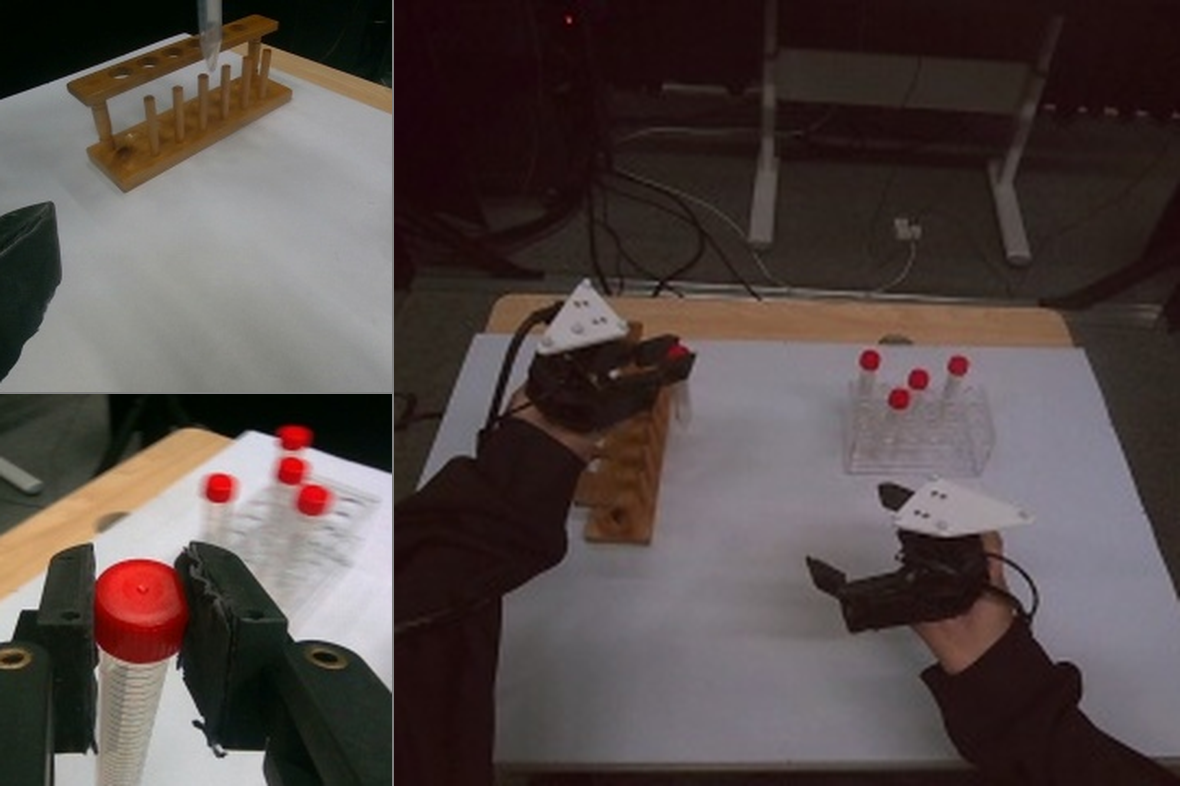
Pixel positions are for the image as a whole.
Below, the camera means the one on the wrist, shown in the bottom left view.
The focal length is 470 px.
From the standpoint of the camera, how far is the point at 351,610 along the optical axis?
16.58 inches

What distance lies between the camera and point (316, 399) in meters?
1.16

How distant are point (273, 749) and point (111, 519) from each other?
1.518 feet

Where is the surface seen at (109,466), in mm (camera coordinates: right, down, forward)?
(-288, -414, 1554)

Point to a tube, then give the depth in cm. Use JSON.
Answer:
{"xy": [135, 676], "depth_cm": 9.7}

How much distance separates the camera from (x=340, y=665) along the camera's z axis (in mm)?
74

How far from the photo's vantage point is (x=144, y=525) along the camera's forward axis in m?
0.48

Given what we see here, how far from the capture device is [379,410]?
1057mm

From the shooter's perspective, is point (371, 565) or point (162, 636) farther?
point (371, 565)

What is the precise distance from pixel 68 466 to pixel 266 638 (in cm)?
177.3

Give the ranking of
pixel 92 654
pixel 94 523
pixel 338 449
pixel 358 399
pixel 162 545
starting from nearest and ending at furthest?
pixel 92 654 → pixel 162 545 → pixel 94 523 → pixel 358 399 → pixel 338 449

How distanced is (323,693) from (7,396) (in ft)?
8.16

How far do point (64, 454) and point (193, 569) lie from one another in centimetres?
184.8

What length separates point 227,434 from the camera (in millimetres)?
1450

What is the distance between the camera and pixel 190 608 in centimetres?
9.3

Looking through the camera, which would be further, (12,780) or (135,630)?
(135,630)

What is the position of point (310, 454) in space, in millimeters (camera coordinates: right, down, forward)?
(135, -167, 610)

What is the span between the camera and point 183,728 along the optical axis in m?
0.33
